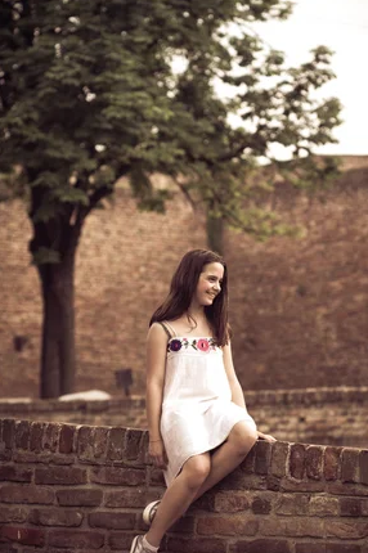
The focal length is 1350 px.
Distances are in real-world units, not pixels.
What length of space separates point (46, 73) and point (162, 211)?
3.91 metres

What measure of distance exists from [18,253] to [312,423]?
1152cm

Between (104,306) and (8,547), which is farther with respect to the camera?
(104,306)

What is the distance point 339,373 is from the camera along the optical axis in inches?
1101

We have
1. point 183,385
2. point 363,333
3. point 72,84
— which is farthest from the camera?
point 363,333

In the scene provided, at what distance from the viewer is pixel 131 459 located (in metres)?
6.55

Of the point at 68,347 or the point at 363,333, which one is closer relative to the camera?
the point at 68,347

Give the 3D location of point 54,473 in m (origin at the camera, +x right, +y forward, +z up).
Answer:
(-0.64, 6.69, -0.98)

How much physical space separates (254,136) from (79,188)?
2.82 meters

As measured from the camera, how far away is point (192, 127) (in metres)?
19.2

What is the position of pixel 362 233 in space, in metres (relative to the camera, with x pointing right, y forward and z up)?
(3.66, 27.76, 0.89)

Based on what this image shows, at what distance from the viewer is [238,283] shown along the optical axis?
99.9 feet

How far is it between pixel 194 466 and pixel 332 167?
15.0 meters

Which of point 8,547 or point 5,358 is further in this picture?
point 5,358

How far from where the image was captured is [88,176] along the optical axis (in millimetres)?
19340

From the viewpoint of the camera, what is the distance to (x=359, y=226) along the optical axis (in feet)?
91.2

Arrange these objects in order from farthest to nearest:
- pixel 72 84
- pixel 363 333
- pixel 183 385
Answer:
1. pixel 363 333
2. pixel 72 84
3. pixel 183 385

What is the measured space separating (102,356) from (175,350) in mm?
23282

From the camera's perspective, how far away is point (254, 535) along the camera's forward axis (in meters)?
6.25

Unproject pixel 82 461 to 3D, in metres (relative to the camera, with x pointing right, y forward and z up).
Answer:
(-0.50, 6.64, -0.91)

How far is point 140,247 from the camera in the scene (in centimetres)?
3046

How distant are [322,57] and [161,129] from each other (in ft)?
11.3

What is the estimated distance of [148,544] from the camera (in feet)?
20.5
